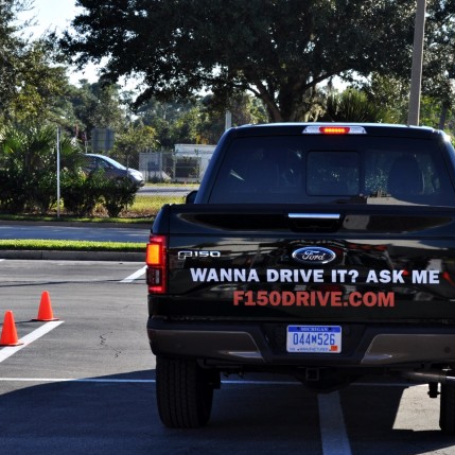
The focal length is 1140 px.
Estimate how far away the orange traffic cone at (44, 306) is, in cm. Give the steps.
Opposite edges: (42, 291), (49, 321)
True size ≈ 35.7 cm
Size in the image = √((49 − 42)² + (321 − 291)²) = 31 px
Depth = focal length × true size / size in the image = 1140 × 35.7 / 31 = 1312.8 cm
